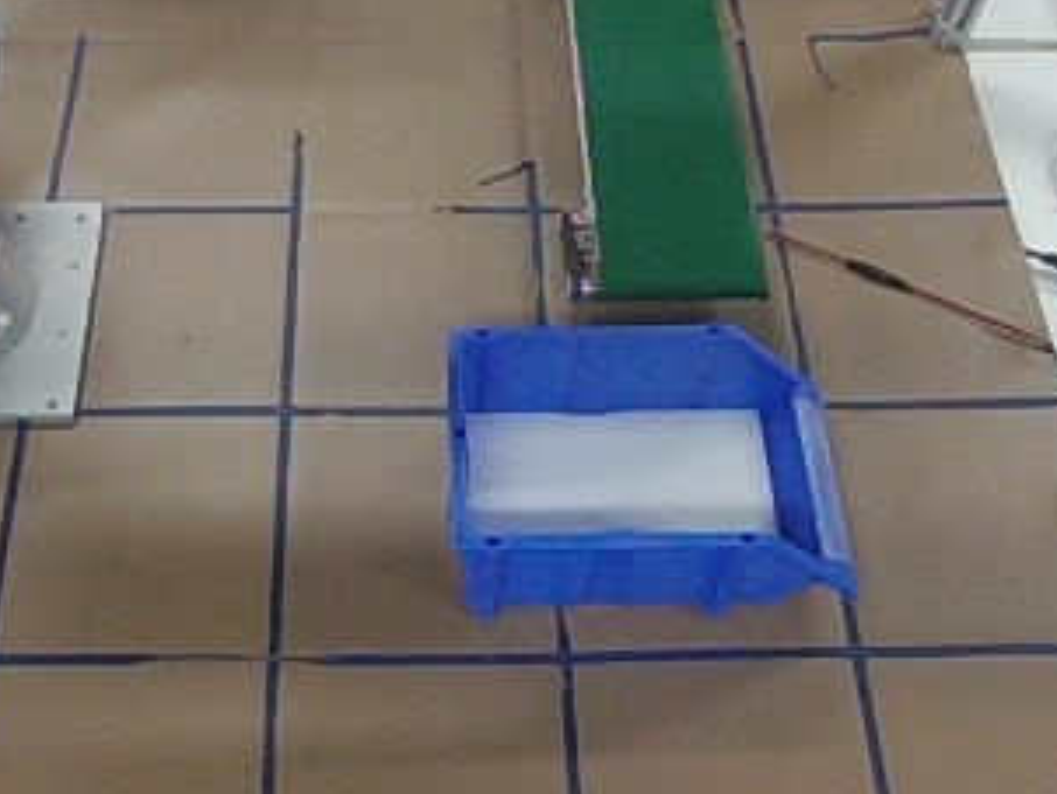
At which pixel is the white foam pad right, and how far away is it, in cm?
(638, 466), 111.3 cm
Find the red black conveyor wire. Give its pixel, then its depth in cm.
(876, 274), 125.2 cm
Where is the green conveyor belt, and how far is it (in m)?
(656, 89), 1.288 m
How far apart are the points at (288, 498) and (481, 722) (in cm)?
26.2
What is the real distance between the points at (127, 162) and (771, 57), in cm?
69.8
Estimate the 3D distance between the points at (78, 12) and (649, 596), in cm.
91.9
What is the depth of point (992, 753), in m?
1.016
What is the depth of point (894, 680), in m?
1.048
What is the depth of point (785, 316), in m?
1.227
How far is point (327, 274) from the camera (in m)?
1.259
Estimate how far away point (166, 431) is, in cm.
117.9
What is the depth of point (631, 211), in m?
1.200
